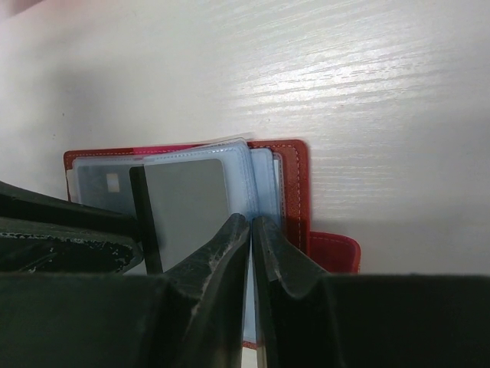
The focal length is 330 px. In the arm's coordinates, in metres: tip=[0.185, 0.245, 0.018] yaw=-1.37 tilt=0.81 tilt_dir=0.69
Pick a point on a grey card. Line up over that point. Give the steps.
Grey card: at (187, 191)
Where the gripper would land: (250, 223)
Offset right in the image ≈ -0.037 m
Offset up in the image ≈ 0.011 m
Image right, in the arm's axes = (cos(yaw), sin(yaw)) = (cos(-1.37), sin(-1.37)) = (0.199, -0.980)
Image up, in the arm's axes = (-sin(yaw), cos(yaw)) = (0.980, 0.199)
Move = offset right × image right + offset up × image up = -0.037 × (0.199, -0.980) + 0.011 × (0.980, 0.199) = (0.003, 0.038) m
Goal = tip + move = (0.185, 0.245) + (0.003, 0.038) = (0.188, 0.283) m
Distance to move = √(0.003² + 0.038²) = 0.038 m
Lined up to begin with (within 0.02 m)? 0.038 ≥ 0.02, so no
